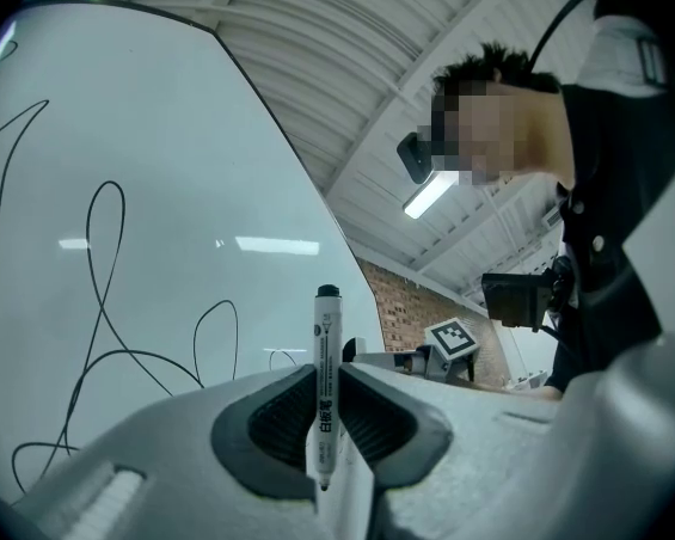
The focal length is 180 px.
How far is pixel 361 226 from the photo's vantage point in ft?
7.059

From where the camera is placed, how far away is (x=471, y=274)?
10.341ft

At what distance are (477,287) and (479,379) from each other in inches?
76.22

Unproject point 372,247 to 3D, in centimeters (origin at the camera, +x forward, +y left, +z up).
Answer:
(245.1, -47.5, 30.6)

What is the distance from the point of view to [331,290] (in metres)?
0.102

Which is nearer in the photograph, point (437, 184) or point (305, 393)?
point (305, 393)

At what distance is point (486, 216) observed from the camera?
1948mm

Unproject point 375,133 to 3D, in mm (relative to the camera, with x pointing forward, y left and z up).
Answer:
(1266, -315, 1109)

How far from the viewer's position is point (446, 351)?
21.9 centimetres

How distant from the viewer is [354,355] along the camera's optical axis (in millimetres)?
274

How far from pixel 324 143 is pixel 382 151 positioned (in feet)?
1.721

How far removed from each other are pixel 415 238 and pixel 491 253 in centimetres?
170.0

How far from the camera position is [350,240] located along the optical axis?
83.44 inches

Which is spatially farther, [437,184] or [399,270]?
[399,270]

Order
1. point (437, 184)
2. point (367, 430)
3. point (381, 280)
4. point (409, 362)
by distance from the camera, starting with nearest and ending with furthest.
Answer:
point (367, 430)
point (409, 362)
point (437, 184)
point (381, 280)

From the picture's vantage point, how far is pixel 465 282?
11.023ft

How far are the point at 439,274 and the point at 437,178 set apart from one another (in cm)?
223.5

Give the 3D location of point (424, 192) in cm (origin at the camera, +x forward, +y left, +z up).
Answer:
(134.3, -70.8, 63.1)

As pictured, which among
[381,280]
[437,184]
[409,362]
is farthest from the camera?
[381,280]

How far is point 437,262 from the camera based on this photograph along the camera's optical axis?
2731 millimetres

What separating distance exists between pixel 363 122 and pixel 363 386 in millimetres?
1776

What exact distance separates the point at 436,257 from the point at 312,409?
9.429ft

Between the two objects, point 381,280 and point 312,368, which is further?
point 381,280
